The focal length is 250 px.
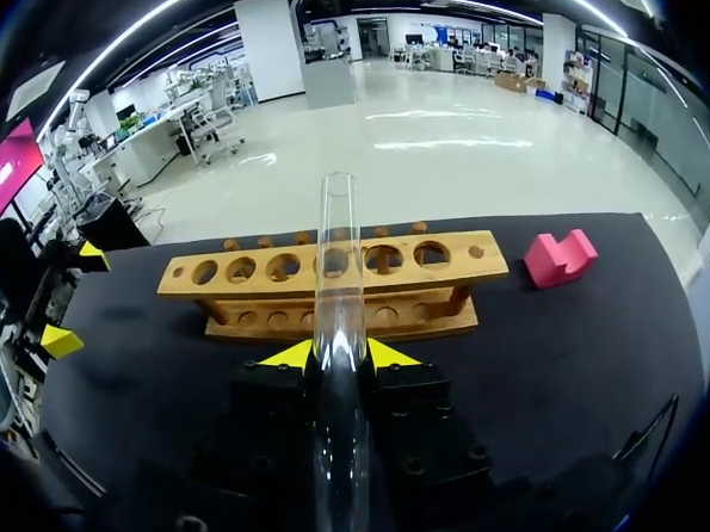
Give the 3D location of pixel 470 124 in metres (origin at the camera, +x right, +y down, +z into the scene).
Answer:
(1.381, -1.635, 2.399)

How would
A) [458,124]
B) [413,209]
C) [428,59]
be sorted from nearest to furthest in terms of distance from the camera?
[413,209] → [458,124] → [428,59]

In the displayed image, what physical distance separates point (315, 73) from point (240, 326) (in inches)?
144.41

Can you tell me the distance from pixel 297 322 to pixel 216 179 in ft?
8.06

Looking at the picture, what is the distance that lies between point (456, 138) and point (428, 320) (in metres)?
2.56

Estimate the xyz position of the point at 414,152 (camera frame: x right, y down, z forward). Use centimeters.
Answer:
(53.5, -100.0, 202.6)

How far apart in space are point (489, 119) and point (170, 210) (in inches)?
149.95

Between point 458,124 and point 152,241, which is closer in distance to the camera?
point 152,241

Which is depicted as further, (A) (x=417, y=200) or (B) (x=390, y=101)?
(B) (x=390, y=101)

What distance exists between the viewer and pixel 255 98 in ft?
12.91

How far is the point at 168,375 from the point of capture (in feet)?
0.59

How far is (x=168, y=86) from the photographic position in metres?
2.55

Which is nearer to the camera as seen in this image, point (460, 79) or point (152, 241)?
point (152, 241)

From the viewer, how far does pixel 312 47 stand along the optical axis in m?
3.63

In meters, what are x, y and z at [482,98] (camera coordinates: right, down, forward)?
(2.160, -2.733, 3.103)

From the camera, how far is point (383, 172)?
183.8 centimetres

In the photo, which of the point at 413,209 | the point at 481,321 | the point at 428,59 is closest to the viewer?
the point at 481,321

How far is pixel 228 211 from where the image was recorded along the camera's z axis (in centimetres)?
170.7

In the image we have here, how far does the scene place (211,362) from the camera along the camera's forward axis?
0.623ft

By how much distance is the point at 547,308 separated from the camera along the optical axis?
192 millimetres

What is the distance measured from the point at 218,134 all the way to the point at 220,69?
1942mm

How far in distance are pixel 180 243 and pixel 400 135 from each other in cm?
244.6

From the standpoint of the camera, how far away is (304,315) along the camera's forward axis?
20.8 centimetres
